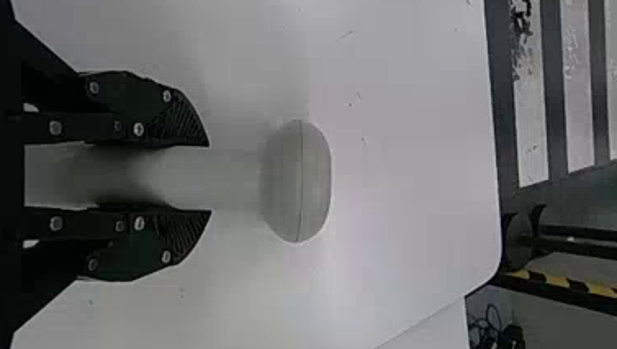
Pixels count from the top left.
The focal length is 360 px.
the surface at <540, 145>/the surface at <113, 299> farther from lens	The surface at <540, 145>
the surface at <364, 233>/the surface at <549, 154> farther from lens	The surface at <549, 154>
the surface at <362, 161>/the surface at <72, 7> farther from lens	The surface at <362, 161>
